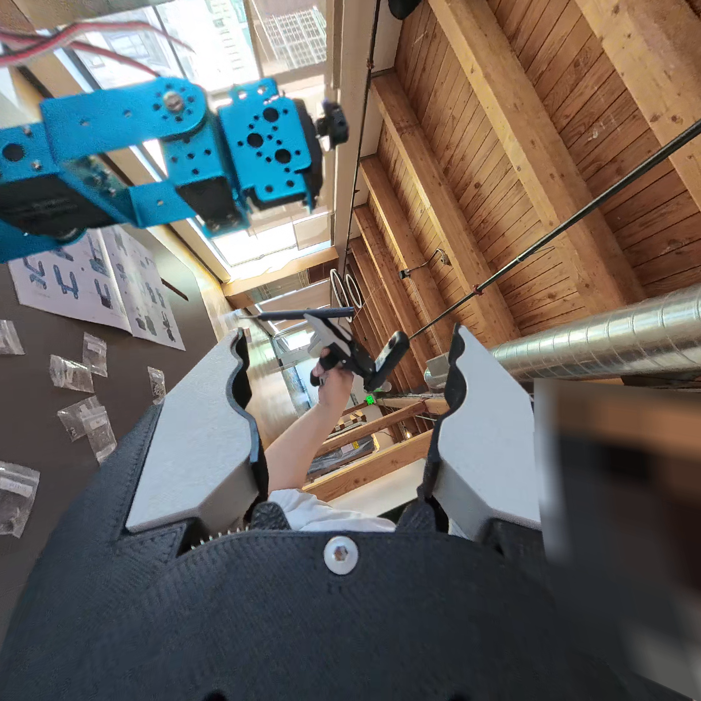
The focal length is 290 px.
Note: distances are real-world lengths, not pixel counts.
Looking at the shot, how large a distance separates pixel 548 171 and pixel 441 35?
5.981 ft

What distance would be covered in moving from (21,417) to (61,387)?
66mm

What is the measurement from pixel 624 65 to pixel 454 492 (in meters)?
2.21

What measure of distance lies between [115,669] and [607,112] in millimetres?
2677

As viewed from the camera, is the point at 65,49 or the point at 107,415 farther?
the point at 65,49

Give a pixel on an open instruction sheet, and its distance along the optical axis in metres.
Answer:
(98, 284), 0.492 metres

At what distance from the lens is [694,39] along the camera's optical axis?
1267 mm

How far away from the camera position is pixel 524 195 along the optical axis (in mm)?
2437

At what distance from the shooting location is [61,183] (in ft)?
0.42

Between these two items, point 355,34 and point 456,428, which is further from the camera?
point 355,34

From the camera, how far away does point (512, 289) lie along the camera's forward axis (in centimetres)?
295.6

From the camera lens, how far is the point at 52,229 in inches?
6.09

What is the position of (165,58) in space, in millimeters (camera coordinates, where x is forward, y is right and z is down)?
(2855, -1795, -2837)

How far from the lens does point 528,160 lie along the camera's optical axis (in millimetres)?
1957

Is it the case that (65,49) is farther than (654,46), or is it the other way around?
(65,49)

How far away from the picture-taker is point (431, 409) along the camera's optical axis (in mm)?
4970

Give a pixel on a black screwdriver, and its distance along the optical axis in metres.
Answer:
(301,313), 0.480 metres

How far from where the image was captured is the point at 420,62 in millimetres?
3003

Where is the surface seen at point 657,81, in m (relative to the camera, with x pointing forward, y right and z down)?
(1.263, 1.317, -1.153)
